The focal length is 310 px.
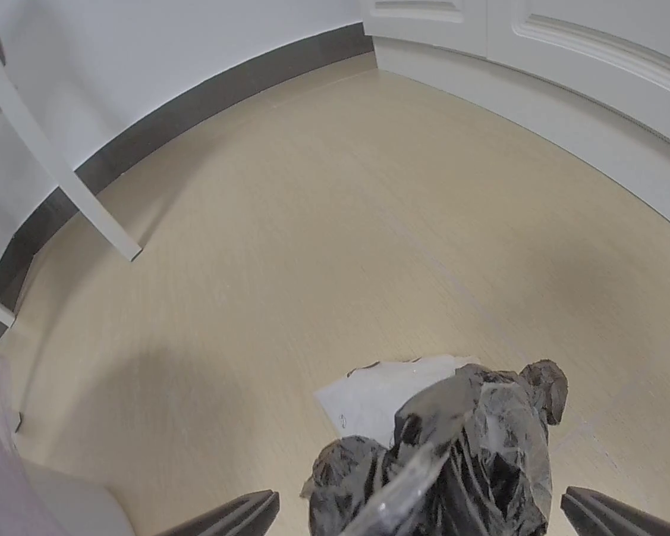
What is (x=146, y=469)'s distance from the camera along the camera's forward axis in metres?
0.23

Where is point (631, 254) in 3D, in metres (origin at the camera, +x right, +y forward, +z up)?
(0.275, 0.211, 0.030)

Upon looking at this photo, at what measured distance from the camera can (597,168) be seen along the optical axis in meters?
0.30

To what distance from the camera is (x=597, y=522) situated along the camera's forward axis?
43 mm

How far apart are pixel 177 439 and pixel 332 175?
1.133 ft

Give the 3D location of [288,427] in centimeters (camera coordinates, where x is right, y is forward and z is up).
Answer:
(-3.9, 21.2, -11.5)

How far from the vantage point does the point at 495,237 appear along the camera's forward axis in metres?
0.27

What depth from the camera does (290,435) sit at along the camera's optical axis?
20.8cm

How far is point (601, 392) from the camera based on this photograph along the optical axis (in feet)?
0.49

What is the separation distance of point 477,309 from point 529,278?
0.06m

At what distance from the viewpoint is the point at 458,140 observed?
0.40 m

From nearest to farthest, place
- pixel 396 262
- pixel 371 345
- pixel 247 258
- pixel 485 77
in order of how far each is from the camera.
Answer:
pixel 371 345, pixel 396 262, pixel 247 258, pixel 485 77

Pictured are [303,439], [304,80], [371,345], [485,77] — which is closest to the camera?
[303,439]

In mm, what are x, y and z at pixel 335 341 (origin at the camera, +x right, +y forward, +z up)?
(-1, 247, -59)

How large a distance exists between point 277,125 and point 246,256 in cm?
36.6

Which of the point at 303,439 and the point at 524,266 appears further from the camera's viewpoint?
the point at 524,266

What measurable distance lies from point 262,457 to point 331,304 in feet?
0.45

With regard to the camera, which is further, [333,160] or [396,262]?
[333,160]

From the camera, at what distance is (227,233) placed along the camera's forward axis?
1.327 feet

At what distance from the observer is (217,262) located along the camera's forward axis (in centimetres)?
37.2

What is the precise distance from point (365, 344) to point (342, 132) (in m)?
0.39

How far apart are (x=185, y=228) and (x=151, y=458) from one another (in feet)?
1.03

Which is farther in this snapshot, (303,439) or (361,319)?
(361,319)
